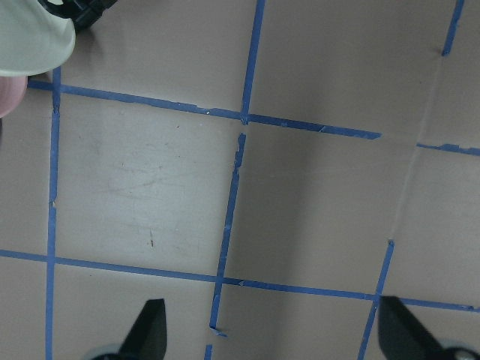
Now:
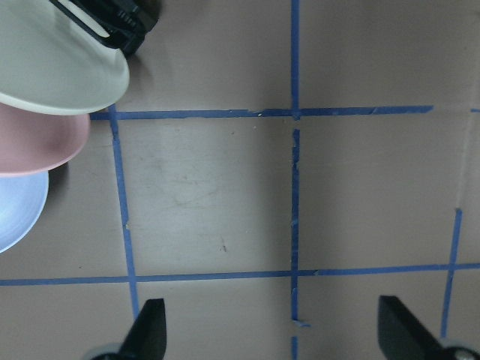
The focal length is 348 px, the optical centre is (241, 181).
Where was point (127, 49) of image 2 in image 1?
[80, 22]
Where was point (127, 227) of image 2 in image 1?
[53, 205]
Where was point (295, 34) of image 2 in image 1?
[254, 40]
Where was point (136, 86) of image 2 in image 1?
[85, 62]
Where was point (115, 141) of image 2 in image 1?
[54, 114]
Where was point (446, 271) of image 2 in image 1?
[371, 302]
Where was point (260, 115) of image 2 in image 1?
[208, 113]
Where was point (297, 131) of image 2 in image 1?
[243, 136]
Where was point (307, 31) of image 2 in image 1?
[266, 39]
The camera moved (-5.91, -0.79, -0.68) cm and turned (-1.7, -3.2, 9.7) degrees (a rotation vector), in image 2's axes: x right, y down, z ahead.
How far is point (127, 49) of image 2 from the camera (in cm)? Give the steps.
Match in image 1: (80, 22)
Lens distortion: small
With the camera's turn undone = (80, 22) rotated by (1.7, 3.2, -9.7) degrees = (76, 41)
Shift in x = 76 - 127 = -51 px
Pixels from centre = 76 - 241 = -165 px
Depth = (focal length * move right - pixels from centre * move ahead) / shift = (348 * (-5.91) - (-165) * (-0.68)) / (-51) = (-2056.68 - 112.2) / (-51) = -2168.88 / (-51) = 42.5 cm
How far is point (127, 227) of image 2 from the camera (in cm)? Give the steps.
Match in image 1: (53, 205)
Lens distortion: small
With the camera's turn undone = (53, 205) rotated by (1.7, 3.2, -9.7) degrees = (83, 223)
Shift in x = 83 - 127 = -44 px
Pixels from centre = 83 - 241 = -158 px
Depth = (focal length * move right - pixels from centre * move ahead) / shift = (348 * (-5.91) - (-158) * (-0.68)) / (-44) = (-2056.68 - 107.44) / (-44) = -2164.12 / (-44) = 49.2 cm
